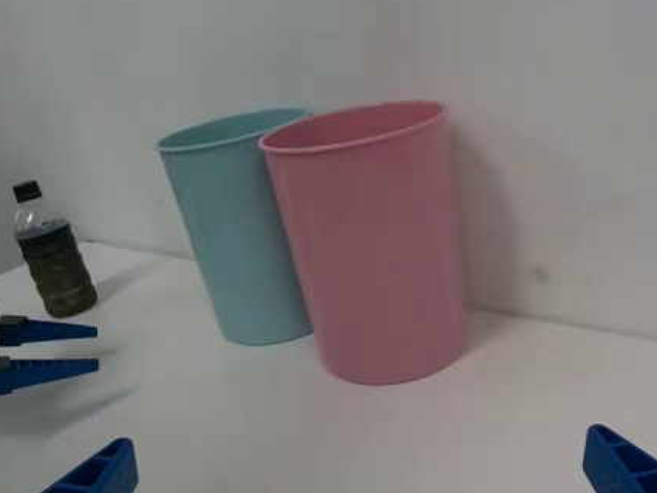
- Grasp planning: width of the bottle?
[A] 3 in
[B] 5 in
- A
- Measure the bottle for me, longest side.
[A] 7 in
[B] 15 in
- A
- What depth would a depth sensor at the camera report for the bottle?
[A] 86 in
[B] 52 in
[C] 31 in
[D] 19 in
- C
